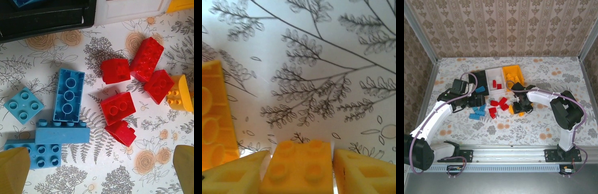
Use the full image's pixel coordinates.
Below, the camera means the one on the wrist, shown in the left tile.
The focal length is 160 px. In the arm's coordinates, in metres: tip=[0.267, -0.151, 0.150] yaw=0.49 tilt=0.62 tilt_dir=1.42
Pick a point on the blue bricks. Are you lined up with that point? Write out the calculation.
Blue bricks: at (67, 95)
Where the gripper would land if lowered vertically: (65, 125)
Offset right in the image: about 0.005 m
Offset up in the image: about 0.036 m
Image right, in the arm's axes = (cos(yaw), sin(yaw)) = (cos(0.49), sin(0.49)) = (0.882, 0.471)
Image up, in the arm's axes = (-sin(yaw), cos(yaw)) = (-0.471, 0.882)
Move = offset right * image right + offset up * image up = 0.005 * (0.882, 0.471) + 0.036 * (-0.471, 0.882) = (-0.013, 0.034) m
Target = tip + move = (0.267, -0.151) + (-0.013, 0.034) = (0.254, -0.117) m
Length of the move = sqrt((-0.013)^2 + 0.034^2) = 0.036 m
Lined up (within 0.02 m)? 0.036 >= 0.02, so no
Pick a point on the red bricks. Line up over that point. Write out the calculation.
Red bricks: at (118, 106)
Where the gripper would land if lowered vertically: (65, 125)
Offset right in the image: about 0.076 m
Offset up in the image: about 0.019 m
Image right, in the arm's axes = (cos(yaw), sin(yaw)) = (cos(0.49), sin(0.49)) = (0.882, 0.471)
Image up, in the arm's axes = (-sin(yaw), cos(yaw)) = (-0.471, 0.882)
Move = offset right * image right + offset up * image up = 0.076 * (0.882, 0.471) + 0.019 * (-0.471, 0.882) = (0.058, 0.053) m
Target = tip + move = (0.267, -0.151) + (0.058, 0.053) = (0.325, -0.098) m
Length of the move = sqrt(0.058^2 + 0.053^2) = 0.079 m
Lined up already (within 0.02 m)? 0.079 >= 0.02, so no
